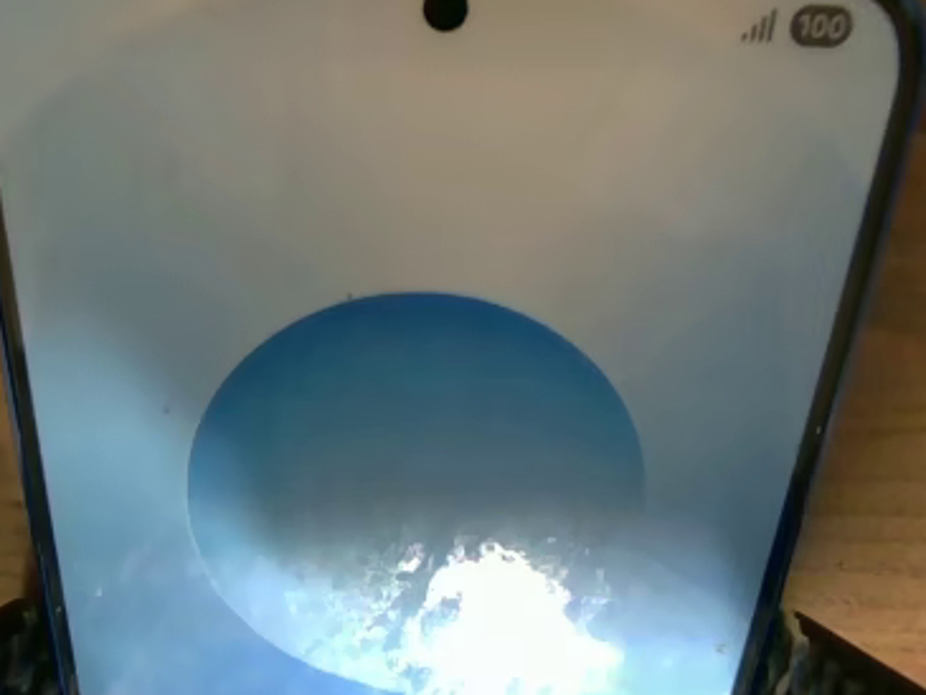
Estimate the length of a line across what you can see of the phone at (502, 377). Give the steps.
True size ~ 7.7 cm
Opposite edges: (5, 362), (834, 387)
Size in pixels = sqrt((834 - 5)**2 + (387 - 362)**2) = 829 px
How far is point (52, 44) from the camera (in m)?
0.065
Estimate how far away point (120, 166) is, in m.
0.068
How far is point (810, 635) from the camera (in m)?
0.086
